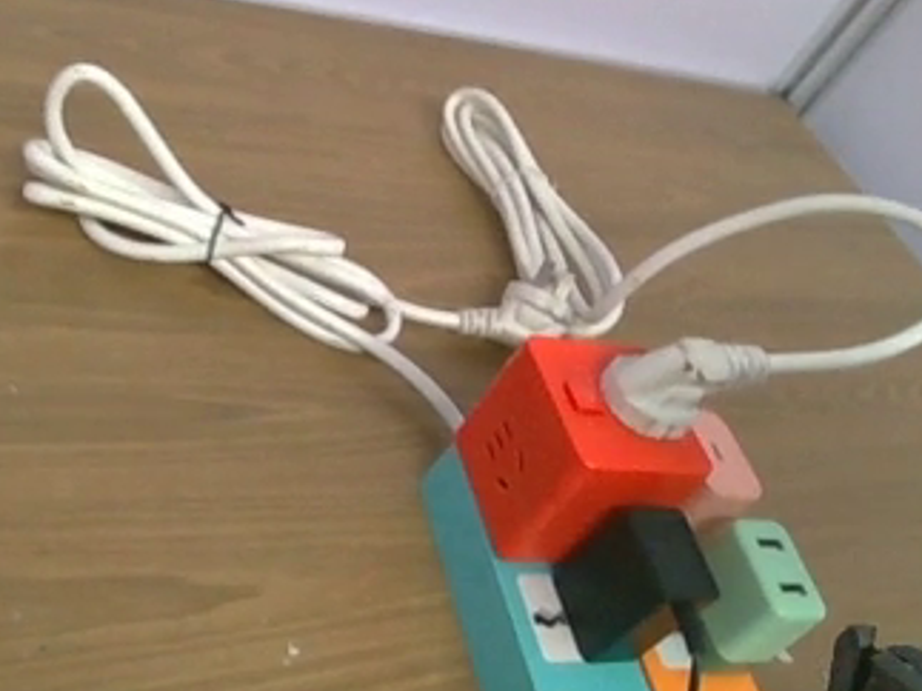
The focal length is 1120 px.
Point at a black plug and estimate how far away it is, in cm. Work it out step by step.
Position in the image: (635, 583)
Edges: (564, 604), (704, 557)
Size in the image = √((704 − 564)² + (604 − 557)²) = 148 px
Actual size ≈ 5.2 cm
Distance = focal length × actual size / size in the image = 1120 × 5.2 / 148 = 39.4 cm
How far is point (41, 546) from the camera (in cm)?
37.2
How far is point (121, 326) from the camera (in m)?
0.450
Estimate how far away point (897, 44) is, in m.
0.858
